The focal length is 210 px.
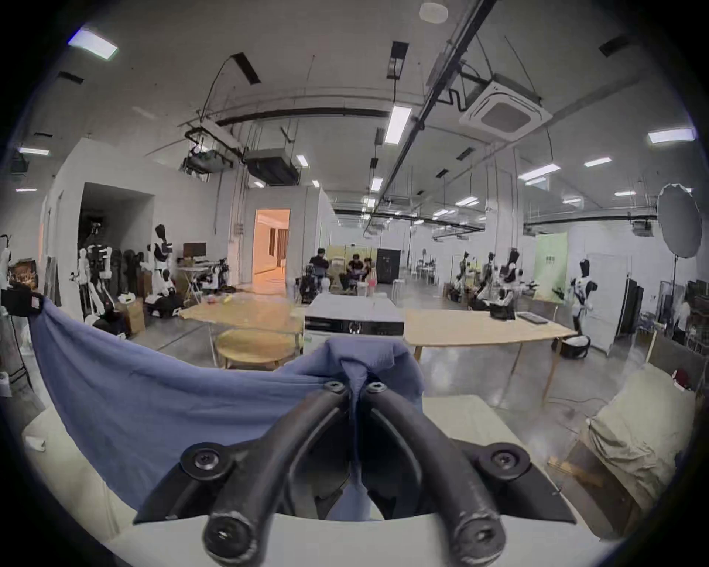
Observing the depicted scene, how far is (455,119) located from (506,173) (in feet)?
7.895

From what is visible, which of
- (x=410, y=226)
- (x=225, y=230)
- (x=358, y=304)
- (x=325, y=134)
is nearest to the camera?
(x=358, y=304)

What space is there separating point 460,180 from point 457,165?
0.834 metres

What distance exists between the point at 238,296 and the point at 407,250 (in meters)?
6.890

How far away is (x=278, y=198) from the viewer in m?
5.775

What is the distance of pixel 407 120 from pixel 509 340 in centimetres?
339.2

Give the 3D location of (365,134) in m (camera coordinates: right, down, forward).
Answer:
(0.378, -4.897, 5.802)

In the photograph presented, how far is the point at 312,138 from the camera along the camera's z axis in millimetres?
6076

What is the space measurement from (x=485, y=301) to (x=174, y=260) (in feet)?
24.539

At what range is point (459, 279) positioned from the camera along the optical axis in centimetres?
602.7

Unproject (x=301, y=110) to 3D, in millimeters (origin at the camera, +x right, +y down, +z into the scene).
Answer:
(-918, -3020, 2766)

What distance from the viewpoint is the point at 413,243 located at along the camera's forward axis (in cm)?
768.2

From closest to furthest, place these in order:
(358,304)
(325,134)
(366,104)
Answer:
(358,304) < (366,104) < (325,134)

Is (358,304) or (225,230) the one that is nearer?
(358,304)

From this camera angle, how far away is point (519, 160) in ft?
15.432

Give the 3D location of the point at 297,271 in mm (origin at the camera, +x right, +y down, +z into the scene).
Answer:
(-1674, -361, 6078)

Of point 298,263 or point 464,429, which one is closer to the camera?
point 464,429

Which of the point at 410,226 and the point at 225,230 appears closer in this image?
the point at 225,230

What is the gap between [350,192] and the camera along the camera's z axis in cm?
819.6

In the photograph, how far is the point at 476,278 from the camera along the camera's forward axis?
19.057 ft

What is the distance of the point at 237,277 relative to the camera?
5.804m

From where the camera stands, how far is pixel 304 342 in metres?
1.180

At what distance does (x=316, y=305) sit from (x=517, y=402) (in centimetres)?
214.6
